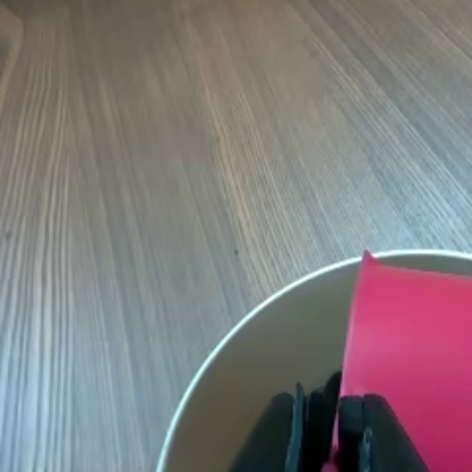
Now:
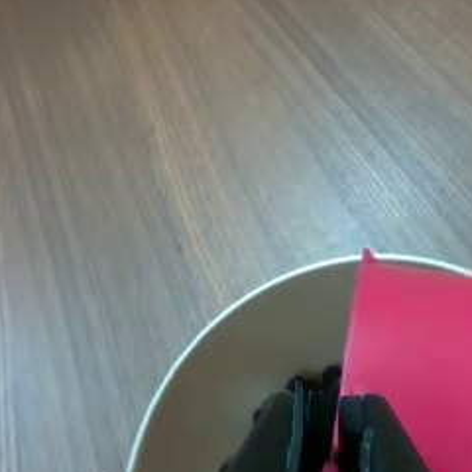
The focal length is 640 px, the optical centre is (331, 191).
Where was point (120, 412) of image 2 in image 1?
[170, 406]
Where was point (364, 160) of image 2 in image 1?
[420, 170]
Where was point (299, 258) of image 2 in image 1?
hidden
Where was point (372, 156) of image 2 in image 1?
[429, 167]
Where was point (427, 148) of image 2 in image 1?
out of view
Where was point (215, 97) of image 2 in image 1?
[277, 109]
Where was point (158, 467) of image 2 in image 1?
[195, 447]
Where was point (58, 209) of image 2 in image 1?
[124, 212]
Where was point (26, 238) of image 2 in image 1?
[94, 239]
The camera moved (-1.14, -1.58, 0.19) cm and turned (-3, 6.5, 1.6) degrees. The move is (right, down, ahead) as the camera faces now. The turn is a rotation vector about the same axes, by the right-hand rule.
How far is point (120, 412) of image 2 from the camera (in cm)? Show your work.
Same point in image 1: (170, 406)
Lens distortion: small
Without the rotation = (170, 406) rotated by (3, -6.5, -1.6) degrees = (99, 382)
Parallax in y = 382 - 412 = -30 px
Pixels from centre = 382 - 191 = 191 px
Depth = (focal length * move down - pixels from centre * move ahead) / parallax = (640 * (-1.58) - 191 * 0.19) / (-30) = (-1011.2 - 36.29) / (-30) = -1047.49 / (-30) = 34.9 cm
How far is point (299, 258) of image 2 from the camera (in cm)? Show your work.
Same point in image 1: hidden, so can't triangulate
Depth: about 37.8 cm
